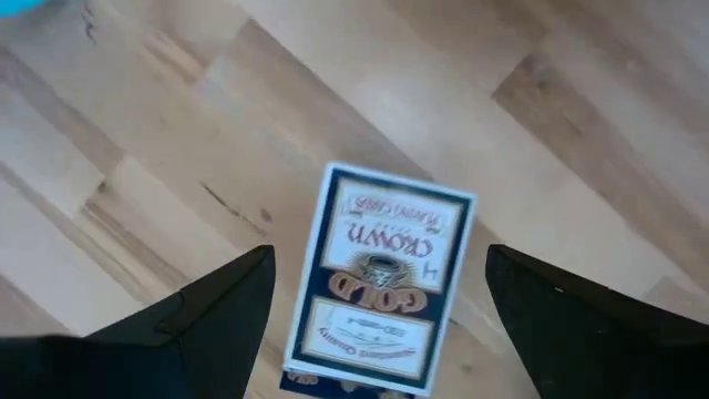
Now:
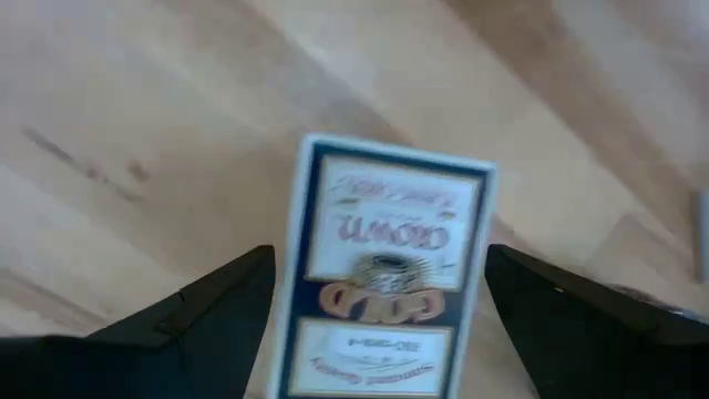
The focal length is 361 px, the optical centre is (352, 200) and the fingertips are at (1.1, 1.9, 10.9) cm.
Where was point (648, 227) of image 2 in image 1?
[688, 290]
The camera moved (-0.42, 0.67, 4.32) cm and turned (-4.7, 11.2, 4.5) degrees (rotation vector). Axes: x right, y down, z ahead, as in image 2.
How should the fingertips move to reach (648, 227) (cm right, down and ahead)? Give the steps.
Same point in image 1: (688, 290)
Lens distortion: small
Corrected for the turn = (688, 290) rotated by (4.7, -11.2, -4.5) degrees = (576, 229)
Parallax in x = 576 - 648 = -72 px
Pixels from centre = 576 - 352 = 224 px
Depth = (focal length * move right - pixels from centre * move ahead) / parallax = (361 * (-0.42) - 224 * 4.32) / (-72) = (-151.62 - 967.68) / (-72) = -1119.3 / (-72) = 15.5 cm
Right of the camera: about 12.9 cm
Down from the camera: about 1.2 cm
From the fingertips = (right, down, depth) - fingertips = (12.9, 1.2, 15.5) - (1.1, 1.9, 10.9) = (11.8, -0.7, 4.6) cm
Would the fingertips close on that exact spot? no
